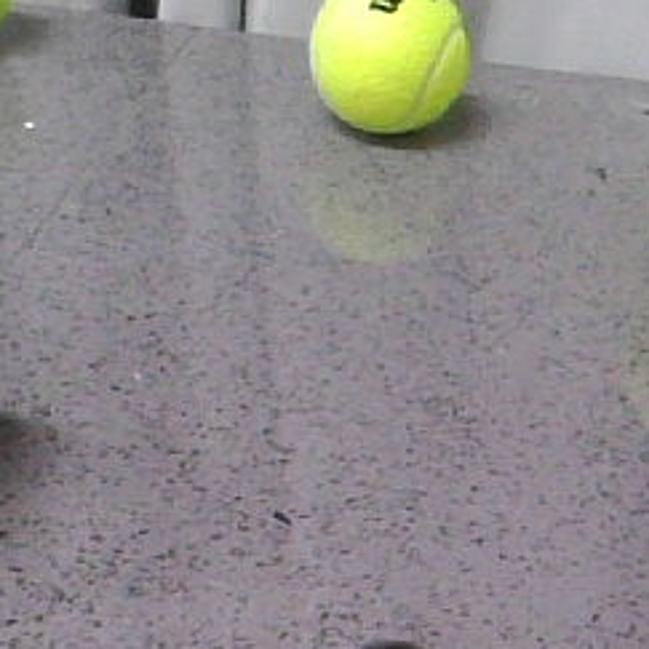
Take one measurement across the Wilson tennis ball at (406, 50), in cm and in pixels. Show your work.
Physical span ≈ 6.6 cm
Edges: (311, 50), (468, 50)
Span in the image = 468 - 311 = 157 px
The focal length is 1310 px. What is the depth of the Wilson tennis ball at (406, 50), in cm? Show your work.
Distance = focal length × physical span / span in the image = 1310 × 6.6 / 157 = 55.1 cm
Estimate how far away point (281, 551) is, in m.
0.353
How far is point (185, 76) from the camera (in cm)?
61.8
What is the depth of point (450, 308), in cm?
46.3
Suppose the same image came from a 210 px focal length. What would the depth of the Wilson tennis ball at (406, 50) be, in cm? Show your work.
Distance = focal length × physical span / span in the image = 210 × 6.6 / 157 = 8.8 cm
